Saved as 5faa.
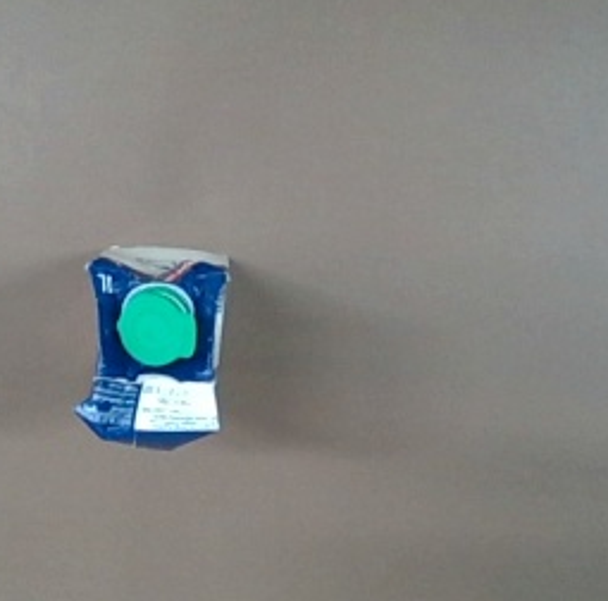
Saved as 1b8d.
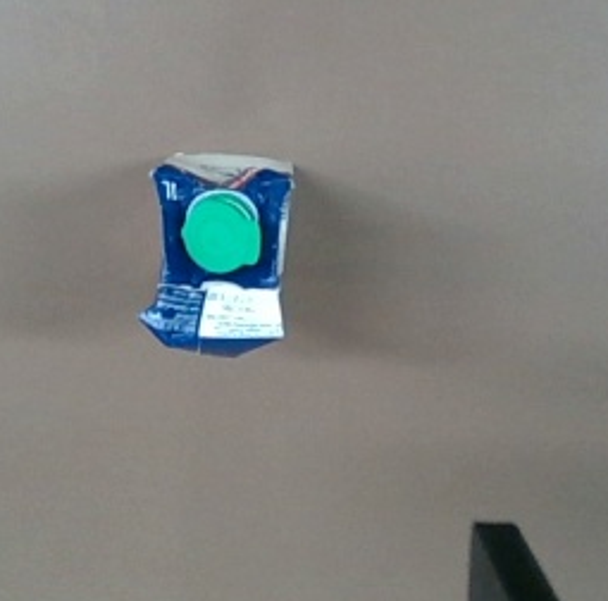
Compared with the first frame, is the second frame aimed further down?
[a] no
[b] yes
[b] yes
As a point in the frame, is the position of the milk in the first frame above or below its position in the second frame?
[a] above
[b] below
[b] below
